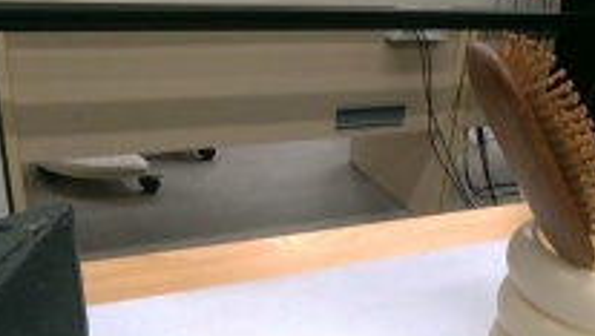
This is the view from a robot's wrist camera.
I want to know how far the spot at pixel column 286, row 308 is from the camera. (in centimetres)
roughly 45.1 centimetres
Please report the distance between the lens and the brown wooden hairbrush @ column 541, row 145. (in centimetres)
roughly 29.1 centimetres
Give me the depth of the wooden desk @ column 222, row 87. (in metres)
roughly 1.522 metres
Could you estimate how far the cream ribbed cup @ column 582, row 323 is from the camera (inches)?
roughly 12.9 inches
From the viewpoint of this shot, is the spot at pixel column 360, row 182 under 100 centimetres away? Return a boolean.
false
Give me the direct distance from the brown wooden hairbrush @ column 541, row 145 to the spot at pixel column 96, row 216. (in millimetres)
roughly 1721 millimetres
